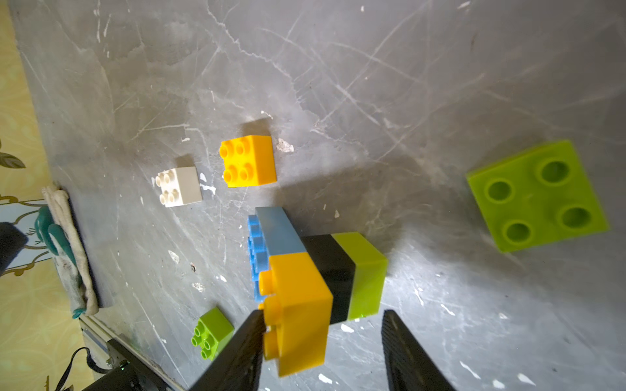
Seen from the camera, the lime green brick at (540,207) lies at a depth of 8.2 centimetres.
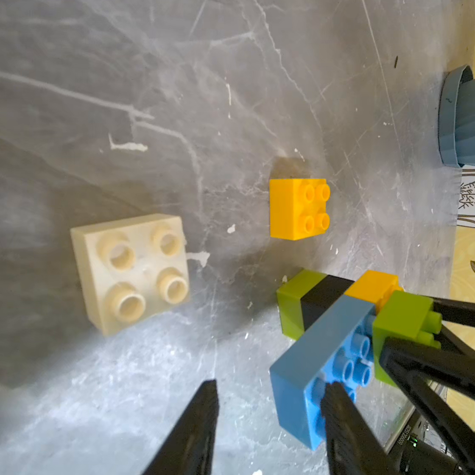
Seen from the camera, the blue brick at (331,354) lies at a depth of 12.2 centimetres.
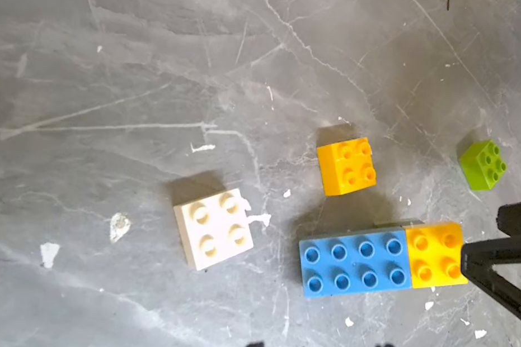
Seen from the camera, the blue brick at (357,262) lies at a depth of 22.1 centimetres.
